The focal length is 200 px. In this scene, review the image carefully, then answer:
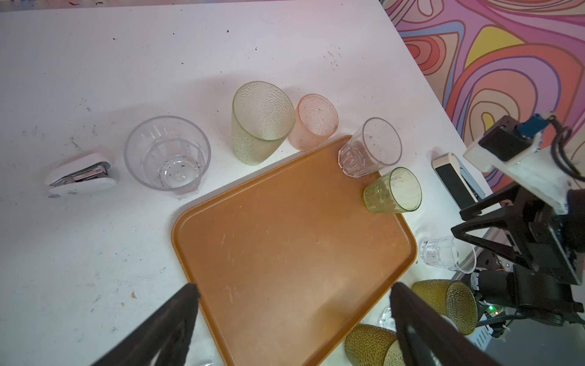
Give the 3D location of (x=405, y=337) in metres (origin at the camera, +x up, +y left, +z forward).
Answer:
(-0.060, -0.045, 0.083)

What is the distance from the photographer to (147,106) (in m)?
0.313

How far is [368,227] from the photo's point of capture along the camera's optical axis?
39.5cm

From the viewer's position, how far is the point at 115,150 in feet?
0.930

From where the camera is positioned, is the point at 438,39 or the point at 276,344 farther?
the point at 438,39

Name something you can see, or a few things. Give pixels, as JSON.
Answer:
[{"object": "clear faceted glass", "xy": [369, 147]}]

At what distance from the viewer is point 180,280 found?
0.271 meters

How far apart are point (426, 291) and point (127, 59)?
61.4 centimetres

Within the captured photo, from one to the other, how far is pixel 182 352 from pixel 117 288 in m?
0.239

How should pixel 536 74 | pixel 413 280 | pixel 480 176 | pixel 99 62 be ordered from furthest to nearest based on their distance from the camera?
pixel 480 176
pixel 536 74
pixel 413 280
pixel 99 62

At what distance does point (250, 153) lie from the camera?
28.8 cm

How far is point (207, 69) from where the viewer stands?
366 millimetres

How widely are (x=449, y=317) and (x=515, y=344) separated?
12.16 inches

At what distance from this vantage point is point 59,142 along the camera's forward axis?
0.866 ft

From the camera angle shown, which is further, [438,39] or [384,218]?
[438,39]

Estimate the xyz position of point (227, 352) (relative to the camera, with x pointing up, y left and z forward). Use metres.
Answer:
(-0.208, 0.086, 0.264)

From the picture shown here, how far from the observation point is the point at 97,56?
30.8 centimetres

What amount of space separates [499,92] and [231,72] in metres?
0.673
